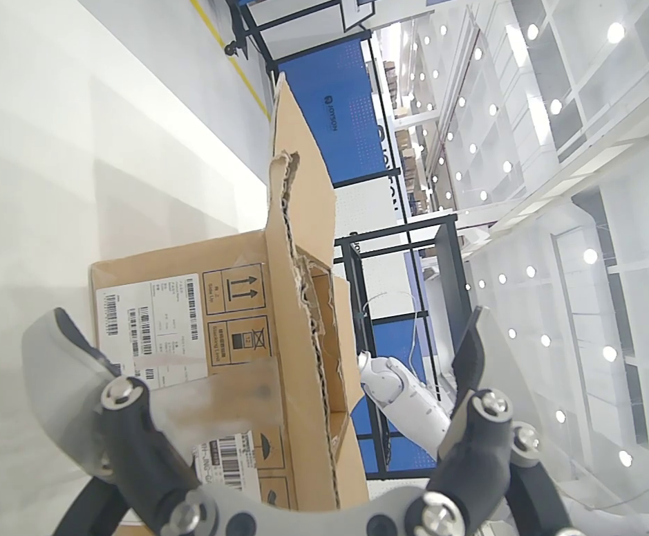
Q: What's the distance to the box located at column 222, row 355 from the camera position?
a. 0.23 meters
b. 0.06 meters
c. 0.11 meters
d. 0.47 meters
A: a
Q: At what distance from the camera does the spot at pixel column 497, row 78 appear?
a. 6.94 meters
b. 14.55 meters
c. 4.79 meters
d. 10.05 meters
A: c
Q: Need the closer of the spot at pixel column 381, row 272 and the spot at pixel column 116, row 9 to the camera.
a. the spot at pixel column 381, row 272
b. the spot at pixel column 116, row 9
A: b
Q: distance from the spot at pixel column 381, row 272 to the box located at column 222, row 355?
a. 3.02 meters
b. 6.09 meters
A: a
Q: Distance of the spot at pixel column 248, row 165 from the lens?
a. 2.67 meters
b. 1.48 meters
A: a
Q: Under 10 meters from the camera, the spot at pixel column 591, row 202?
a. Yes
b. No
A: a
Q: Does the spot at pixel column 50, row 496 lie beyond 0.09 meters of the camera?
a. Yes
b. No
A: a
